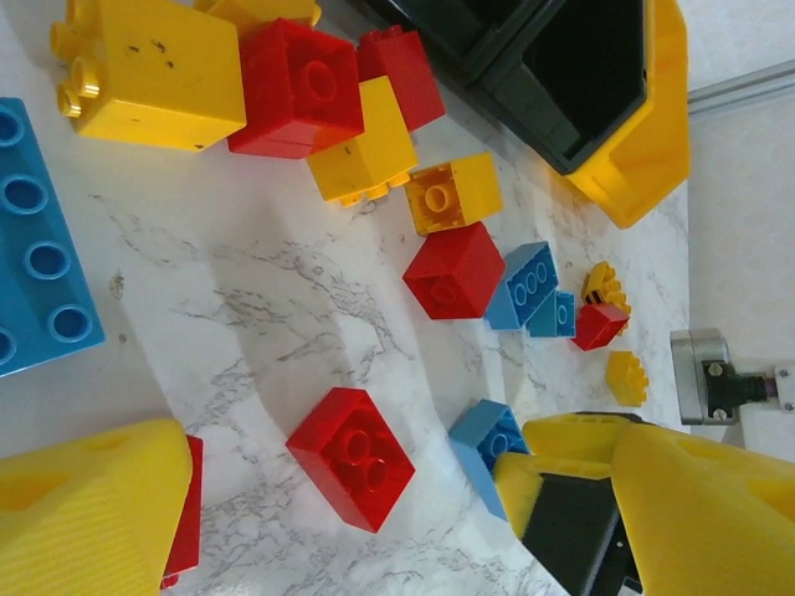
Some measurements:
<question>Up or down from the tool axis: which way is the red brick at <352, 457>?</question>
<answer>down</answer>
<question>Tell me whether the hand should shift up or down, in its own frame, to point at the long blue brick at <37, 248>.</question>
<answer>up</answer>
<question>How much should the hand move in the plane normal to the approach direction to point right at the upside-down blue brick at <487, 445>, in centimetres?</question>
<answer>right 4.6 centimetres and down 12.5 centimetres</answer>
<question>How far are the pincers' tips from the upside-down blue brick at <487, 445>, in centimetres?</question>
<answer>17.8 centimetres</answer>
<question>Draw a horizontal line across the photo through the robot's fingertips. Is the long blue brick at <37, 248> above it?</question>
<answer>yes</answer>
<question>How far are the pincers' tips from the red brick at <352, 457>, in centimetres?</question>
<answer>9.9 centimetres</answer>
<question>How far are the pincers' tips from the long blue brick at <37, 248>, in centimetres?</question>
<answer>9.9 centimetres</answer>
